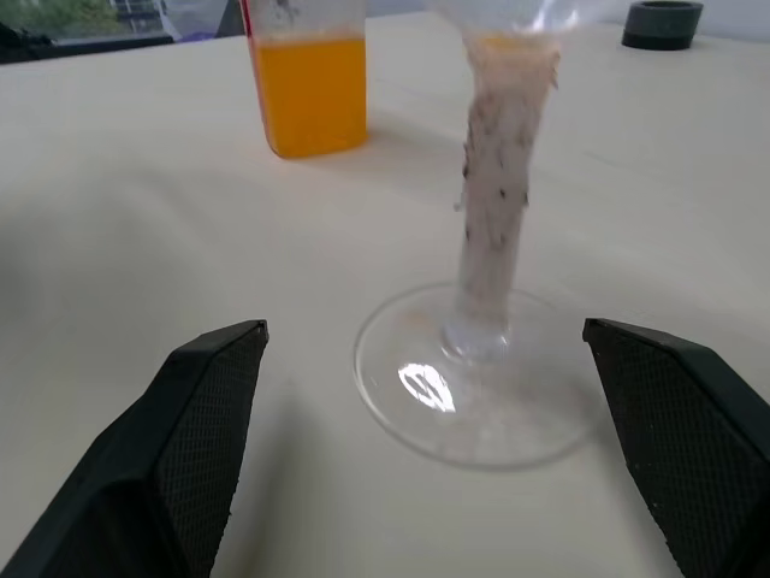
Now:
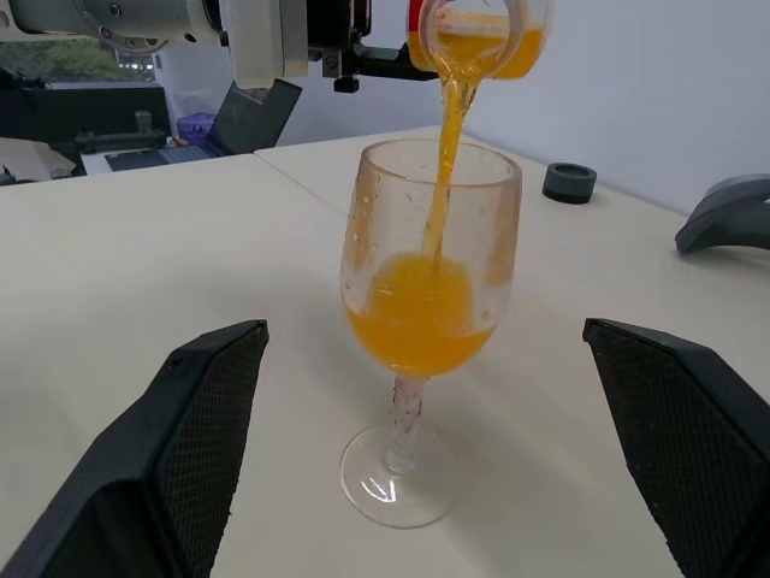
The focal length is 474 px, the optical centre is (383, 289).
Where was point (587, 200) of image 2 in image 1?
[687, 45]
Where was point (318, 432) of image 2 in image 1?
[315, 304]
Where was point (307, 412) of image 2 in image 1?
[297, 276]
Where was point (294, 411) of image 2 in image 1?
[275, 275]
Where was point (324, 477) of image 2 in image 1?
[323, 373]
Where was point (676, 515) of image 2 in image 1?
on the gripper
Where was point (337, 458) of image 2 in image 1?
[350, 341]
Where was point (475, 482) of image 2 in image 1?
hidden
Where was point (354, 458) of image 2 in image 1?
[382, 339]
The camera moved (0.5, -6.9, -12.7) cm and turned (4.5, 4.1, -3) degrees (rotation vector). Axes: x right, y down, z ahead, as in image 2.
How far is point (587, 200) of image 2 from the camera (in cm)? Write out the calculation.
In image 1: (687, 45)
Lens distortion: small
Without the rotation = (687, 45) rotated by (-4.5, -4.1, 3) degrees = (642, 113)
Parallax in y = 113 − 200 = -87 px
Pixels from centre = 113 − 289 = -176 px
Depth = (focal length × move down − pixels from centre × move ahead) / parallax = (474 × (-6.9) − (-176) × (-12.7)) / (-87) = (-3270.6 − 2235.2) / (-87) = -5505.8 / (-87) = 63.3 cm
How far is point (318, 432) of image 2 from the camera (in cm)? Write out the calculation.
In image 1: (315, 304)
Lens distortion: small
Without the rotation = (315, 304) rotated by (-4.5, -4.1, 3) degrees = (278, 337)
Parallax in y = 337 − 432 = -95 px
Pixels from centre = 337 − 289 = 48 px
Depth = (focal length × move down − pixels from centre × move ahead) / parallax = (474 × (-6.9) − 48 × (-12.7)) / (-95) = (-3270.6 − (-609.6)) / (-95) = -2661 / (-95) = 28.0 cm
